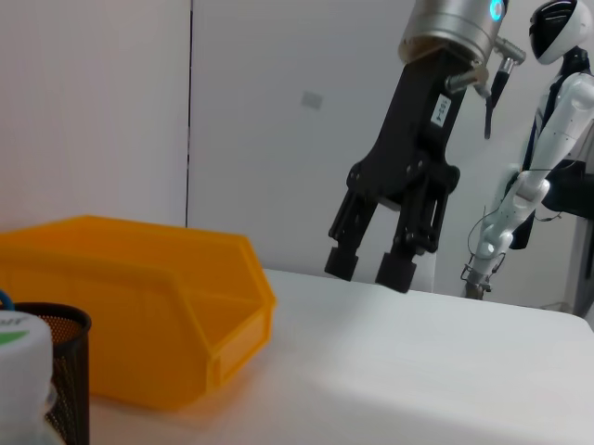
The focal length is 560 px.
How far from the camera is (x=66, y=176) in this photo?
635 mm

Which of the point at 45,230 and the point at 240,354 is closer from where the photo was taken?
the point at 240,354

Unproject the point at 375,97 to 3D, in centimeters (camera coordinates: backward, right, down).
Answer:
(-81.8, 12.1, -18.4)

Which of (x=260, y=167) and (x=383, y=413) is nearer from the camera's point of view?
(x=383, y=413)

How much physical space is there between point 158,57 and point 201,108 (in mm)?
119

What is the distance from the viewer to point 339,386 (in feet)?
1.655

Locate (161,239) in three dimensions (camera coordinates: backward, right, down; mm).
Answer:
(-550, -125, 14)

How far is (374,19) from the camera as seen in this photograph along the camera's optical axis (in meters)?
0.801

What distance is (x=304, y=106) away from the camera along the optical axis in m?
0.845

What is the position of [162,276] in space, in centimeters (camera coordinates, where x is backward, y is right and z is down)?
(-40.5, -9.2, 3.7)

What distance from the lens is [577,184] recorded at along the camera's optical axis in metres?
1.906

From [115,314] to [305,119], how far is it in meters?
0.500

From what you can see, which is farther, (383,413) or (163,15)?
(163,15)

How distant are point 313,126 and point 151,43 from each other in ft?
0.834

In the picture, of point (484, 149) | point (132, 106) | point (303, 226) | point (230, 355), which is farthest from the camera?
point (484, 149)

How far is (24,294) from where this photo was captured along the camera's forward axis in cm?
45.7

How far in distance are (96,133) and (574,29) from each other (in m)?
1.709

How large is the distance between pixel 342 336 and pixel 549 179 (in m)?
1.556

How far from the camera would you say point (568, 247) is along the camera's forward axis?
2286 millimetres

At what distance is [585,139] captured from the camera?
1900 mm

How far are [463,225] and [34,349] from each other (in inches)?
100.67

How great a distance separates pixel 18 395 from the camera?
0.125 metres

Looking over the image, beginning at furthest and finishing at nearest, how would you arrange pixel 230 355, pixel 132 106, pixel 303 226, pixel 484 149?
pixel 484 149, pixel 303 226, pixel 132 106, pixel 230 355
